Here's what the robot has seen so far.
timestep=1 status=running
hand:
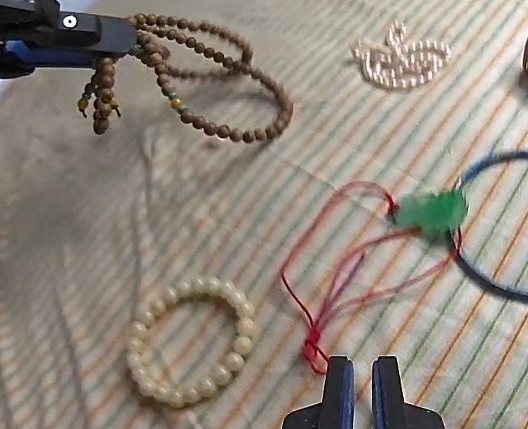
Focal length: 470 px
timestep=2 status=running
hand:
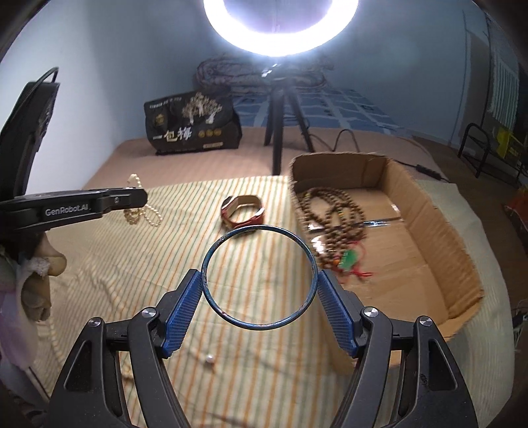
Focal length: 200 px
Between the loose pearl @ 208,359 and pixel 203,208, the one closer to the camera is the loose pearl @ 208,359.
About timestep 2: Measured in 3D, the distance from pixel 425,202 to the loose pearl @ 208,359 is 30 cm.
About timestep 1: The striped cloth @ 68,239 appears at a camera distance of 26 cm.
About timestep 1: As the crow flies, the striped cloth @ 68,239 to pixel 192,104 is 11 cm.
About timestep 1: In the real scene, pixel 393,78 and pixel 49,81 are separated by 32 cm, point to point.
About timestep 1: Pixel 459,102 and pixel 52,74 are 37 cm apart.
